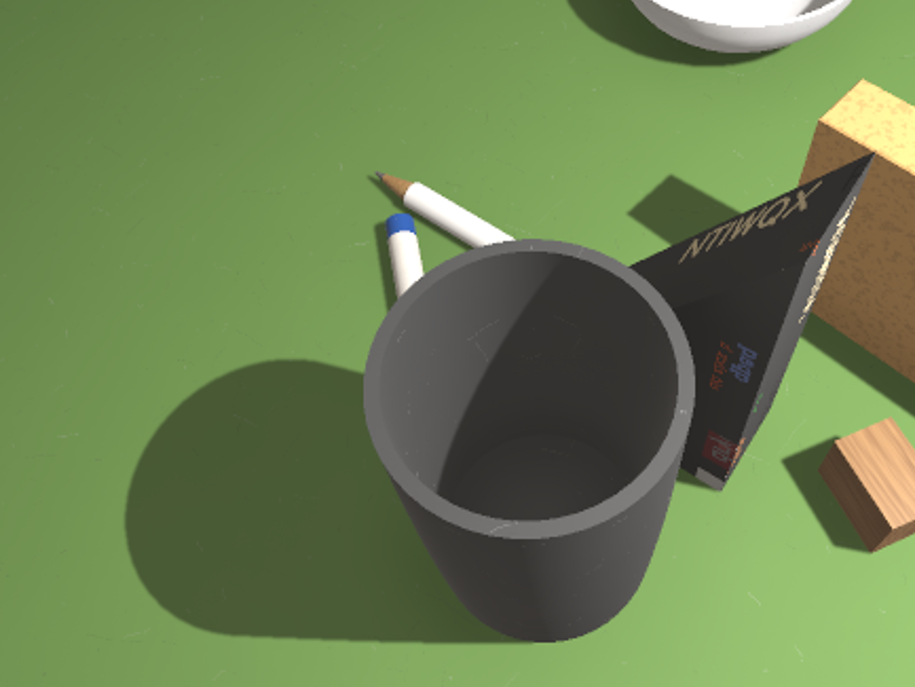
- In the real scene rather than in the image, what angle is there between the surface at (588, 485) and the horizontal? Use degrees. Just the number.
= 0
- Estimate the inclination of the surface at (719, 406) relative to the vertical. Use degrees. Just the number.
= 0
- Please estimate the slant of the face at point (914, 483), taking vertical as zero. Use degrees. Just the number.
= 90
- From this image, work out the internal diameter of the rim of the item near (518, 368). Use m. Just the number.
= 0.09
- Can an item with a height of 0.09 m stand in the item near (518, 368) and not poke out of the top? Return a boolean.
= true
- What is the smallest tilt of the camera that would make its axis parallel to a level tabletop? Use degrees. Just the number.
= 60
